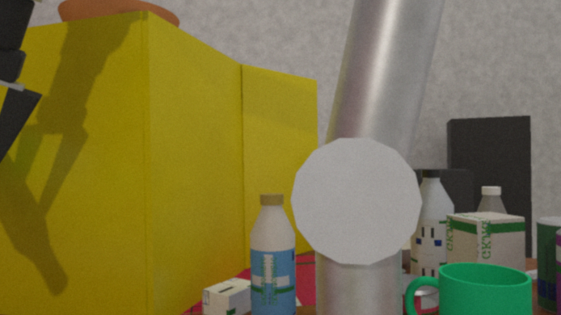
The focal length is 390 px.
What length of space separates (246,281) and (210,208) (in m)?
0.13

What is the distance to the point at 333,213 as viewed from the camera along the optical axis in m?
0.28

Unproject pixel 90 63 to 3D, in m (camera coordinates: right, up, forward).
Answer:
(-0.240, 0.119, 0.501)

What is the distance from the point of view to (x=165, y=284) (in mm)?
501

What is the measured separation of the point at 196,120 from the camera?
58.4 cm

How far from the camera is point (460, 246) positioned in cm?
53.7

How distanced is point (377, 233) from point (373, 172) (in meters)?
0.04

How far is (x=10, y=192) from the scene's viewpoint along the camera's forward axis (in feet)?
1.78

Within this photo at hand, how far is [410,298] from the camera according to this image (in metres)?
0.43

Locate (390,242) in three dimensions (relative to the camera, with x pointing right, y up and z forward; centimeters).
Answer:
(7.5, -5.8, 26.7)

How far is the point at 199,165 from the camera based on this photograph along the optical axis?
1.937 ft

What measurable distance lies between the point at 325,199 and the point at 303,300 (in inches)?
13.77

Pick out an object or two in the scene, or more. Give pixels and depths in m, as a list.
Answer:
- bottle (431,227): 0.606 m
- box (227,300): 0.502 m
- mug (479,314): 0.363 m

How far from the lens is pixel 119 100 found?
1.602 feet
